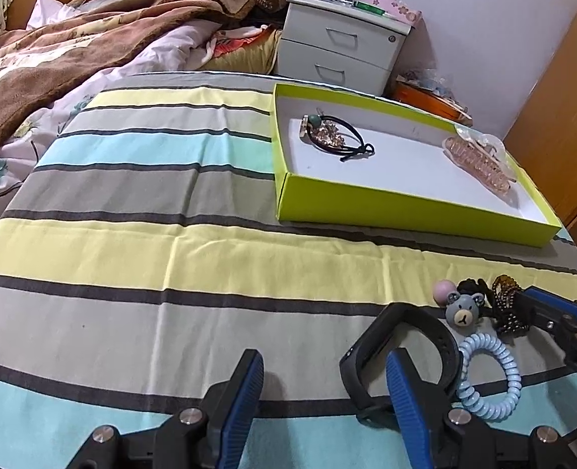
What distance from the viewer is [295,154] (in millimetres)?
236

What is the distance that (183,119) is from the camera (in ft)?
0.83

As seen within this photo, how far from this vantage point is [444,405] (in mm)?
73

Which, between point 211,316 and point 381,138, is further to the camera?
point 381,138

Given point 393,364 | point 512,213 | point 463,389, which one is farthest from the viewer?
point 512,213

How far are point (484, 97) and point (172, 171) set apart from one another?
4.811ft

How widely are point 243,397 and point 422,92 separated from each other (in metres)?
1.30

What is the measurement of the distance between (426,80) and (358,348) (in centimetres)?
132.1

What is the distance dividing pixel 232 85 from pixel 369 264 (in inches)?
10.27

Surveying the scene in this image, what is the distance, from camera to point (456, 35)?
1004 mm

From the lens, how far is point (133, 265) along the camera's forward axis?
0.15m

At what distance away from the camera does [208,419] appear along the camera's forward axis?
0.07 m

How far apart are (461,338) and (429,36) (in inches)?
55.20

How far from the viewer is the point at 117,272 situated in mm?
144

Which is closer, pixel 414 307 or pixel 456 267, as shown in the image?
pixel 414 307

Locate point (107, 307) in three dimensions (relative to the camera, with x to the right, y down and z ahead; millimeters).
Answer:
(-90, 32, 131)

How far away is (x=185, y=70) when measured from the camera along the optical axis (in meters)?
0.65

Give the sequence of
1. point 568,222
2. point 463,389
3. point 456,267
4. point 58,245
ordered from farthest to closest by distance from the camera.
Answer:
point 568,222 → point 456,267 → point 58,245 → point 463,389

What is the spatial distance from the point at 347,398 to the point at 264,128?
8.71 inches

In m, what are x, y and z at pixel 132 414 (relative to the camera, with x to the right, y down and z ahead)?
(-0.068, 0.071, 0.101)

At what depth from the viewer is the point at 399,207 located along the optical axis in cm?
18.4

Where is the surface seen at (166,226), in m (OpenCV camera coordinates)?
(-0.071, -0.006, 0.169)

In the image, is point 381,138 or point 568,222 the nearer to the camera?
point 381,138
